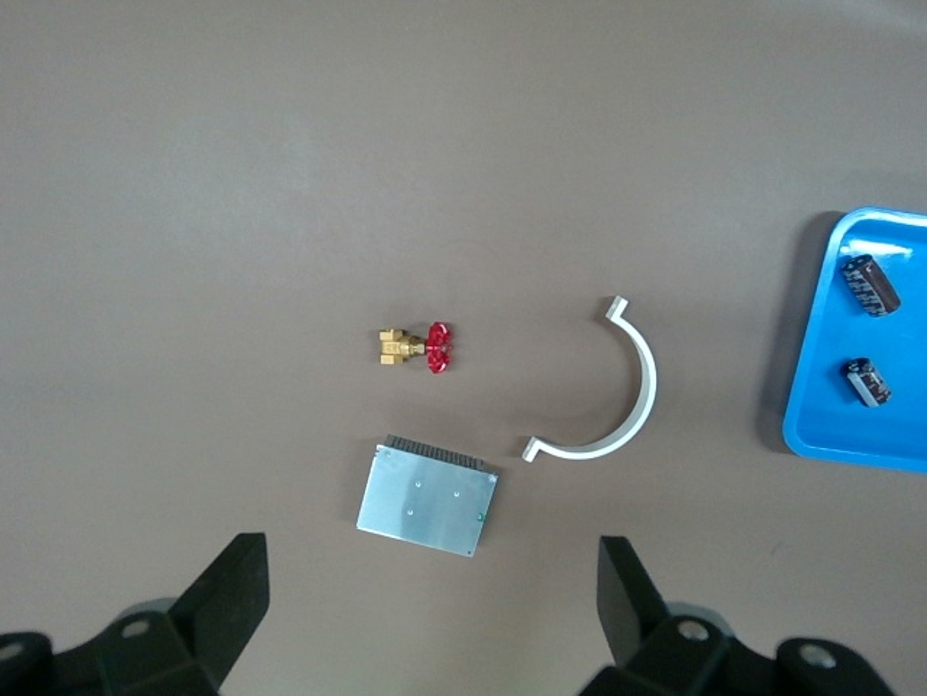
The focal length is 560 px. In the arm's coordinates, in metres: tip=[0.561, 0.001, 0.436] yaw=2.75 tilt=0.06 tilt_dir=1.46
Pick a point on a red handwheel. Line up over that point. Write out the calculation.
Red handwheel: pixel (439, 347)
Going straight down, the gripper lands at: (452, 353)
Offset right in the image ≈ -0.012 m
Offset up in the image ≈ 0.012 m
Image right, in the arm's axes = (cos(yaw), sin(yaw)) = (cos(2.75), sin(2.75)) = (-0.924, 0.382)
Image up, in the arm's axes = (-sin(yaw), cos(yaw)) = (-0.382, -0.924)
Move = offset right · image right + offset up · image up = -0.012 · (-0.924, 0.382) + 0.012 · (-0.382, -0.924) = (0.007, -0.016) m
New position = tip + move = (0.561, 0.001) + (0.007, -0.016) = (0.568, -0.015) m
Length of the move = √(0.007² + (-0.016)²) = 0.017 m
Already lined up (within 0.02 m)? 0.017 < 0.02, so yes
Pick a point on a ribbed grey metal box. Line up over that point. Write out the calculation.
Ribbed grey metal box: pixel (429, 493)
Going straight down, the gripper lands at: (452, 353)
Offset right in the image ≈ -0.027 m
Offset up in the image ≈ -0.143 m
Image right, in the arm's axes = (cos(yaw), sin(yaw)) = (cos(2.75), sin(2.75)) = (-0.924, 0.382)
Image up, in the arm's axes = (-sin(yaw), cos(yaw)) = (-0.382, -0.924)
Move = offset right · image right + offset up · image up = -0.027 · (-0.924, 0.382) + (-0.143) · (-0.382, -0.924) = (0.080, 0.122) m
New position = tip + move = (0.561, 0.001) + (0.080, 0.122) = (0.641, 0.123) m
Length of the move = √(0.080² + 0.122²) = 0.146 m
Already lined up (within 0.02 m)? 0.146 ≥ 0.02, so no
